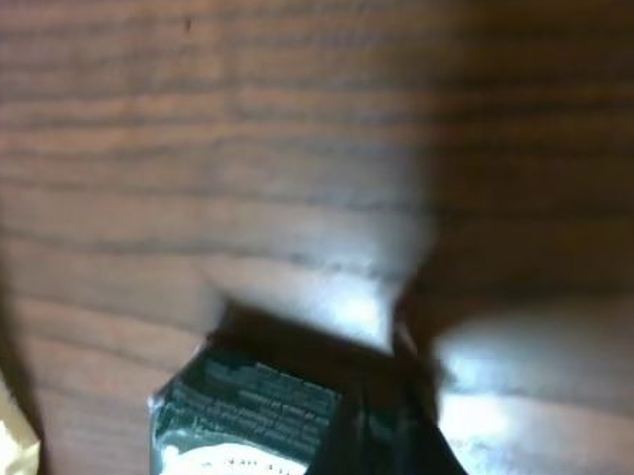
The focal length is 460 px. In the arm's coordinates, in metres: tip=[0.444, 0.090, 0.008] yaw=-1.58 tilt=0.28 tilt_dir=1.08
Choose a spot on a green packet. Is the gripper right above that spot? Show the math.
Green packet: at (240, 415)
Where the gripper would land: (385, 374)
Error right in the picture ≈ -0.028 m
Error up in the picture ≈ -0.003 m
Picture right, in the arm's axes = (cos(yaw), sin(yaw)) = (cos(-1.58), sin(-1.58)) = (-0.009, -1.000)
Picture up, in the arm's axes = (-sin(yaw), cos(yaw)) = (1.000, -0.009)
Move = error right × picture right + error up × picture up = -0.028 × (-0.009, -1.000) + (-0.003) × (1.000, -0.009) = (-0.003, 0.028) m
New position = tip + move = (0.444, 0.090) + (-0.003, 0.028) = (0.441, 0.118) m
Distance to move = √((-0.003)² + 0.028²) = 0.028 m
Lined up (within 0.02 m)? 0.028 ≥ 0.02, so no
